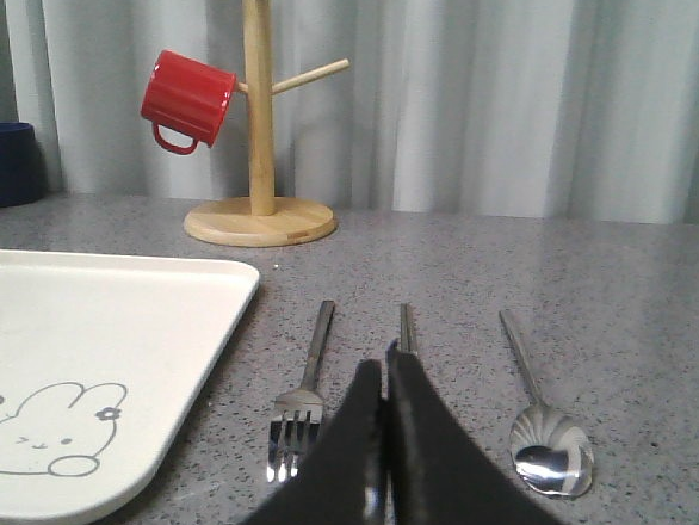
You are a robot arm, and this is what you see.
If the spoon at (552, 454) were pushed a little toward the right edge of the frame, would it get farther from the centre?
yes
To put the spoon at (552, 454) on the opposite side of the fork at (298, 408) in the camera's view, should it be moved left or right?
left
